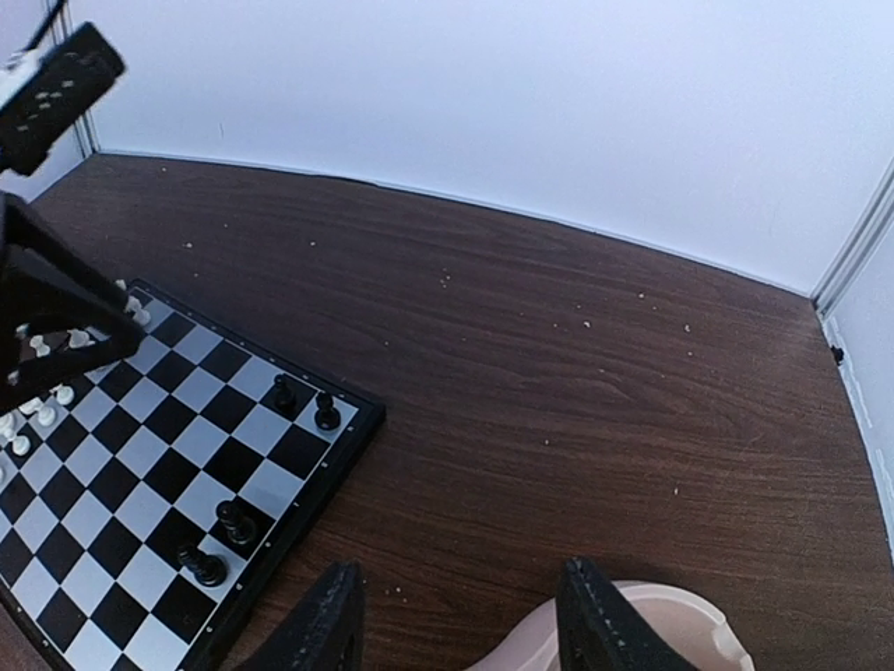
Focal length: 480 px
Is the small black-and-pale-grey checked chessboard near (172, 432) on the left or right of the gripper as seen in the photo?
Answer:
left
Fingertips to the black pawn near (210, 569): how far in mm? Digits only.
Answer:
200
In this picture, how far from the camera is the small black-and-pale-grey checked chessboard near (172, 432) in mm? Digits only.
Answer:
283
